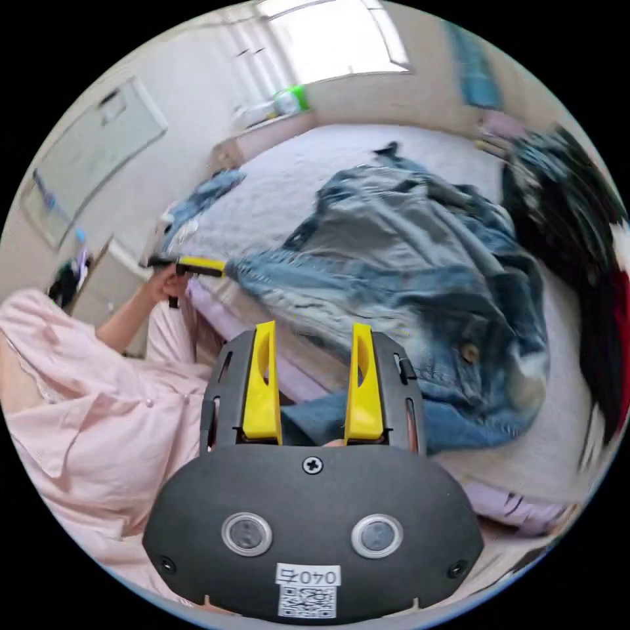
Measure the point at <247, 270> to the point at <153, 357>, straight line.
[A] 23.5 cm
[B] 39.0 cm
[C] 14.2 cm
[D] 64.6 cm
B
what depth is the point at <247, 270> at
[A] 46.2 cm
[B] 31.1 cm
B
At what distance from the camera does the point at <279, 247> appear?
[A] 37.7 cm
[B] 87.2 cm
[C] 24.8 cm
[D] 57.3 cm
A
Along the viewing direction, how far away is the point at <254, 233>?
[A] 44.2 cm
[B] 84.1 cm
A
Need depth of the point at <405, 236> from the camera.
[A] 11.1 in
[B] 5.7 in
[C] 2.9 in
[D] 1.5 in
A
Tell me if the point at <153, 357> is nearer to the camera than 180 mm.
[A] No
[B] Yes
A
